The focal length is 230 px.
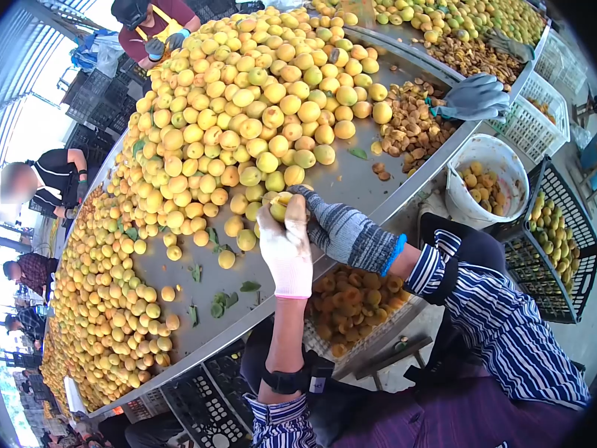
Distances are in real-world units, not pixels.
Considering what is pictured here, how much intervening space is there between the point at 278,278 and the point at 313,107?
0.35m

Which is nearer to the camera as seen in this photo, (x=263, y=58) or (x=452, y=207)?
(x=263, y=58)

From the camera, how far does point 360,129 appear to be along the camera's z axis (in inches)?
18.85

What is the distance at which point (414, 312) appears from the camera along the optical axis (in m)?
0.46

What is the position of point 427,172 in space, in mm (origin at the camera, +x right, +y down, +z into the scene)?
(233, -94, 358)

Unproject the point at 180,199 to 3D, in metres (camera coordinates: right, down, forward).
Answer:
(-0.295, -0.063, 0.518)

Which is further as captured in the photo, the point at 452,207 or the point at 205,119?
the point at 452,207

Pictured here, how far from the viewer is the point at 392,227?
2.549 ft

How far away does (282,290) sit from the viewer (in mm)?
283

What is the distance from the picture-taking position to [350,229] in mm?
262

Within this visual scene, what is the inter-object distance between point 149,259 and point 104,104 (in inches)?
76.92

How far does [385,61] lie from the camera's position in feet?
1.59

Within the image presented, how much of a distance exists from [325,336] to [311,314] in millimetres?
86

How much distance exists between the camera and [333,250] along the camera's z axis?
0.888ft

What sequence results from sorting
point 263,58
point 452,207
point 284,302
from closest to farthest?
point 284,302 → point 263,58 → point 452,207

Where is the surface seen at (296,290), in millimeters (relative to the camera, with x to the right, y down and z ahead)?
(-2, 82, 277)

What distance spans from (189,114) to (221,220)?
271 mm

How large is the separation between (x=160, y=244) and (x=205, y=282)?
217mm

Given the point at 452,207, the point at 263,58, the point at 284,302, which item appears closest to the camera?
the point at 284,302

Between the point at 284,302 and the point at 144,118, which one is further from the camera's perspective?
the point at 144,118

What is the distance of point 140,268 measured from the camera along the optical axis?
23.46 inches

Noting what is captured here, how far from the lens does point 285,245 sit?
278 mm

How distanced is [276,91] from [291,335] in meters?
0.47
